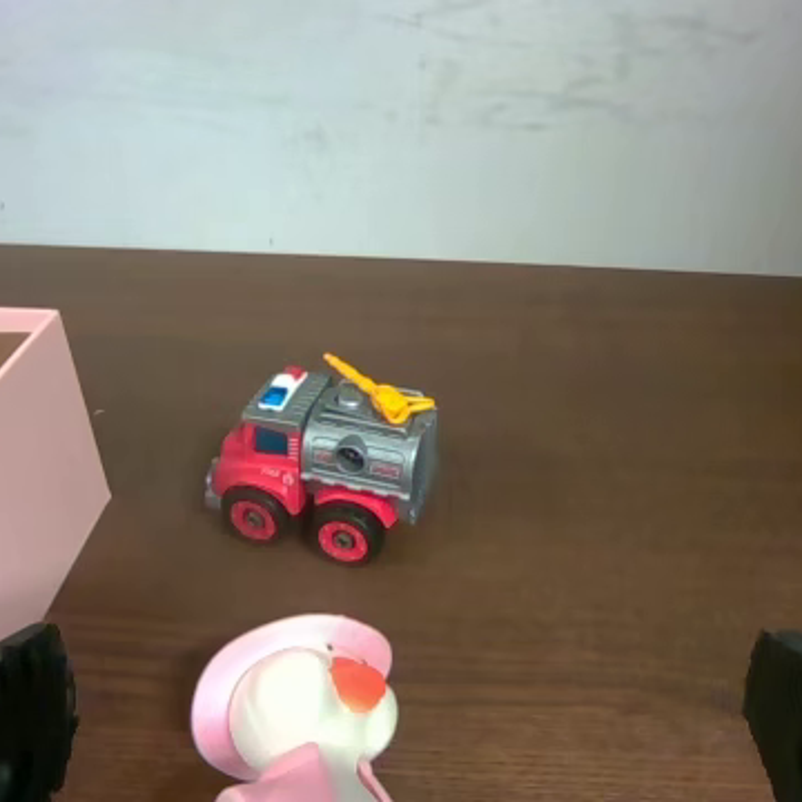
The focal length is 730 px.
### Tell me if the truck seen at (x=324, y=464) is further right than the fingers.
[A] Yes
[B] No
B

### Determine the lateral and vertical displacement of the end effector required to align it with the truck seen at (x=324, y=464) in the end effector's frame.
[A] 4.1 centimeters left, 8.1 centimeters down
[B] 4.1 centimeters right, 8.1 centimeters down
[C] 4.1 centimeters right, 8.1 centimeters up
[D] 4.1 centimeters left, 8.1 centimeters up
A

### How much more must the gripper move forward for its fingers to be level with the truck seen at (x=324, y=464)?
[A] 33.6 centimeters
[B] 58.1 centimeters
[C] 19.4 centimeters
C

